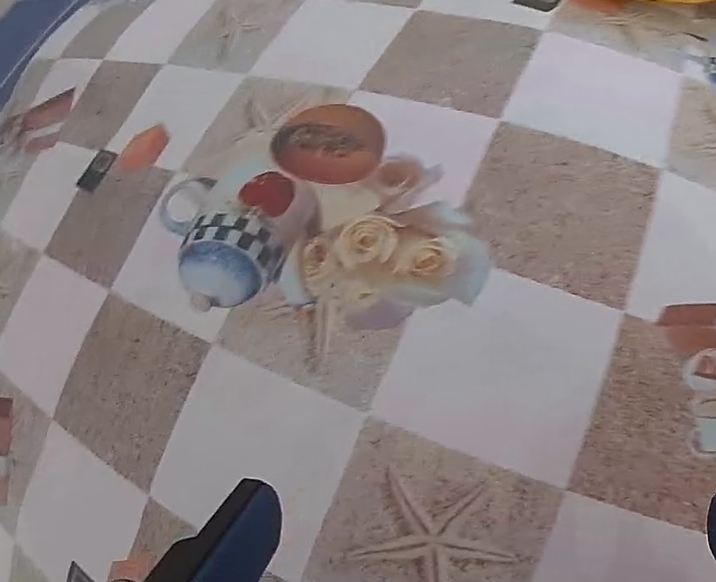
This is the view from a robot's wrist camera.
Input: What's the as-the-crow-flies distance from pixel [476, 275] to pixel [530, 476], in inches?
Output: 2.7 inches
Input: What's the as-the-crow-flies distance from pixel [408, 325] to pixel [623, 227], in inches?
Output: 3.3 inches
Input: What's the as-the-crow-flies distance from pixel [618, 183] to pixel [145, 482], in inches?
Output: 8.2 inches
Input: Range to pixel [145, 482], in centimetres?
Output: 17.4 centimetres
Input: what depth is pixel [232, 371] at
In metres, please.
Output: 0.182 metres
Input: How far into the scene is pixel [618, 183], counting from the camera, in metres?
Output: 0.170 metres
